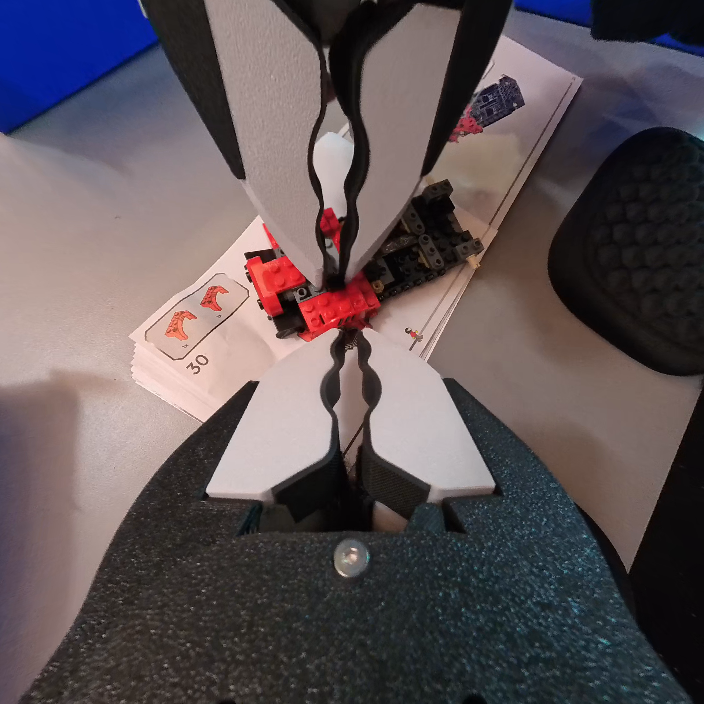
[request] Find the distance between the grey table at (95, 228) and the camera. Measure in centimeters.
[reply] 16.9
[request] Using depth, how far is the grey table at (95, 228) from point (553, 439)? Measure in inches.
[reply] 11.3
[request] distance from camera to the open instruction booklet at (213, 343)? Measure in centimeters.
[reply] 15.9
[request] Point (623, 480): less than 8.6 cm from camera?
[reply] no
